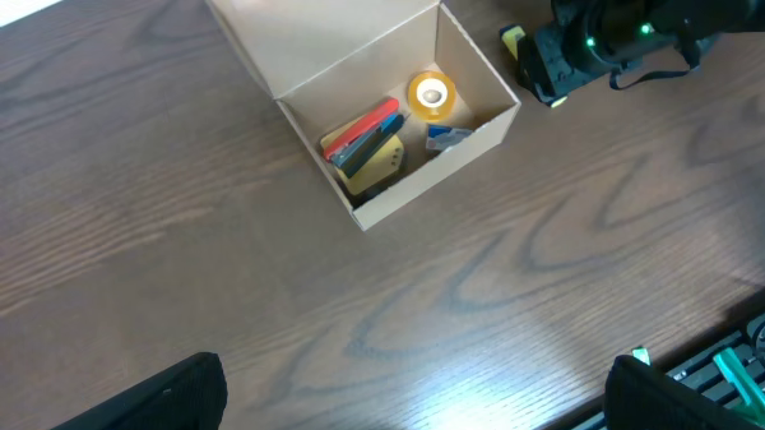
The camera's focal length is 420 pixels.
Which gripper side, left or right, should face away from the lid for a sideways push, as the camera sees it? right
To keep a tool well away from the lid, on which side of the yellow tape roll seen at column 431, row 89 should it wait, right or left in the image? right
